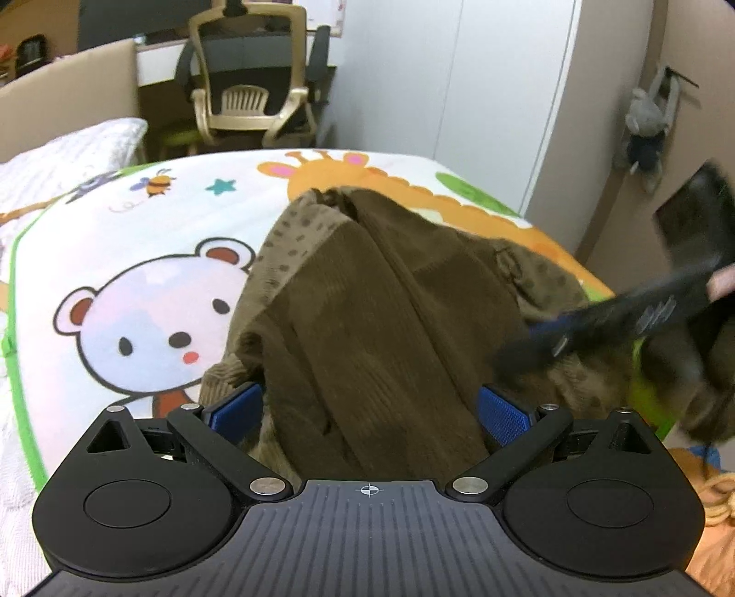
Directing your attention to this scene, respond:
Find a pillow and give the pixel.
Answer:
(68, 147)

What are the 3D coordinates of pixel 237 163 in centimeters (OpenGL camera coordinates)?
(-20.8, 22.3, -48.4)

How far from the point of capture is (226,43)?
3.281 ft

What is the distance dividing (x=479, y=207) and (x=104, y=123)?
1.30 metres

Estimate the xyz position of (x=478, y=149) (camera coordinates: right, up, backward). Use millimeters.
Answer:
(319, 452, -901)

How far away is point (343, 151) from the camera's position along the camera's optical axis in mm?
549

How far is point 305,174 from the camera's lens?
18.50 inches

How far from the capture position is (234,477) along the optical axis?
0.06 m

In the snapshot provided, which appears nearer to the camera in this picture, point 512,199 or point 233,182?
point 233,182

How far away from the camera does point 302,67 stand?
98.7cm

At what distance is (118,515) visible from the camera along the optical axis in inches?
1.65

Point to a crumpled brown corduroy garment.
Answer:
(376, 303)

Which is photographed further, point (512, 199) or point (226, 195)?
point (512, 199)

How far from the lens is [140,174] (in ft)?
1.39

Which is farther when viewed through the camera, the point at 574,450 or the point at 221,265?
the point at 221,265

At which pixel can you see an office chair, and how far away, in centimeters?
(247, 87), 104.7 centimeters

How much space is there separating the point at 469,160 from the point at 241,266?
86.3 centimetres

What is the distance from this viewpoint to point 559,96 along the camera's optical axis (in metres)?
0.62

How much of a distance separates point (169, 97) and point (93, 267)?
55.93 inches

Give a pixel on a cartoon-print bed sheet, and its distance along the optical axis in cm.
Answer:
(151,221), 35.3 cm

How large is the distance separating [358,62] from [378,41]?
0.18 m
